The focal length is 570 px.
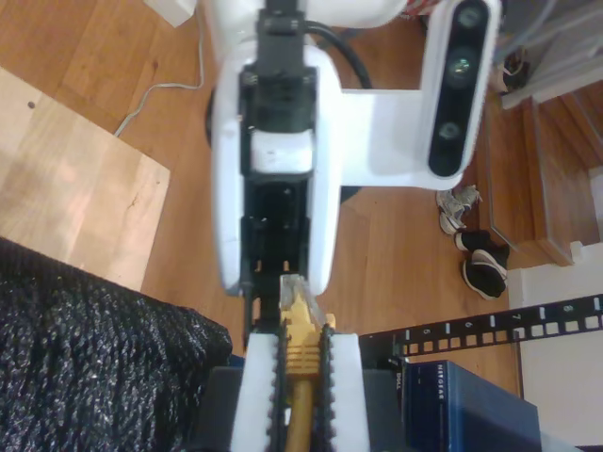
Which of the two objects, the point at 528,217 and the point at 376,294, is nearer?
the point at 376,294

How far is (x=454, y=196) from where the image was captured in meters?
3.31

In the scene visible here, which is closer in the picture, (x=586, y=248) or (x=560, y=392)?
(x=560, y=392)

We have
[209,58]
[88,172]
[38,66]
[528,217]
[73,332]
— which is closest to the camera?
[73,332]

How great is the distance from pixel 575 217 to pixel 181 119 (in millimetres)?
2822

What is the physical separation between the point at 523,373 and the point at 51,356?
3129 millimetres

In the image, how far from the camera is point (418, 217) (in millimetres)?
2939

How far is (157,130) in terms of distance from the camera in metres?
1.77

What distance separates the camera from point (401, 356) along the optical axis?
0.56m

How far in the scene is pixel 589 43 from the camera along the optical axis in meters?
3.43

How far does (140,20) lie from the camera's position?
1839 millimetres

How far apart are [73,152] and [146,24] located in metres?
1.36

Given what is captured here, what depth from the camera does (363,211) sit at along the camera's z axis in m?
2.55

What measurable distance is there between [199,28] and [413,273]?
1.47 meters

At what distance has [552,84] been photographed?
3.60 m

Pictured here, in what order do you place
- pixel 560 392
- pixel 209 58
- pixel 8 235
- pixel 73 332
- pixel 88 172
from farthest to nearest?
pixel 560 392, pixel 209 58, pixel 88 172, pixel 8 235, pixel 73 332

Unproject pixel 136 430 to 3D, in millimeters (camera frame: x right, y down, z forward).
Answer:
(-151, 181, 506)

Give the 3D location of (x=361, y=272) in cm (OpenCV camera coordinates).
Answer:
(22.4, 20.7, 243.0)

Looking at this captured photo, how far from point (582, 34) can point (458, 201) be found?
4.169 ft

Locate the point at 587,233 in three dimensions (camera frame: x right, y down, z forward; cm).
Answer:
(183.4, 6.0, 380.2)

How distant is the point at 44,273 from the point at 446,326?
355mm

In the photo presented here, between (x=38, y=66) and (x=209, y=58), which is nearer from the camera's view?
(x=38, y=66)

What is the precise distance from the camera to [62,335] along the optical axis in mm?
474
